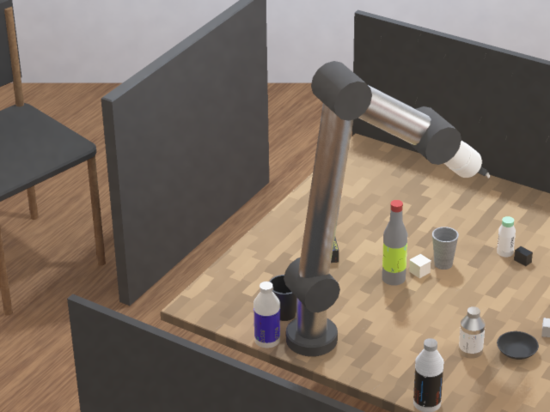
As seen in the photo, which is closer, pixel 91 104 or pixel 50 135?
pixel 50 135

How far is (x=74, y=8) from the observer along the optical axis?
5831 mm

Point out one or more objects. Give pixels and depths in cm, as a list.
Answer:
- cup [444, 246]: 375.7 cm

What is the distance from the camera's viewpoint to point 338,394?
4.449m

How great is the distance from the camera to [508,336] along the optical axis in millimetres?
3557

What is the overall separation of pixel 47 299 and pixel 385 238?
1555 millimetres

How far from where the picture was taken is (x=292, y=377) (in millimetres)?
4515

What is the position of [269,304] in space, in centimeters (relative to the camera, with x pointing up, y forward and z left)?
(-23.1, 349.5, 1.3)

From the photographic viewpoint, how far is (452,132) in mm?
3293

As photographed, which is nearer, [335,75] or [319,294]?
[335,75]

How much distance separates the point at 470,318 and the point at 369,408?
0.998m

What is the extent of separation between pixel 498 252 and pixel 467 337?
0.435 m

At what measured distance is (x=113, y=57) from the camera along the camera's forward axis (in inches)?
234.27

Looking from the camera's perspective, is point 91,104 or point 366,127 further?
point 91,104

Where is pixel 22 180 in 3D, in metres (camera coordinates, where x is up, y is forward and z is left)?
(0.078, 4.593, 0.778)

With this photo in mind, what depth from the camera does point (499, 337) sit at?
354.1 centimetres

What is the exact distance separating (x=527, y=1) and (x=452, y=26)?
11.93 inches

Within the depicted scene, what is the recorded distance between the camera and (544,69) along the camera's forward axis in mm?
3900
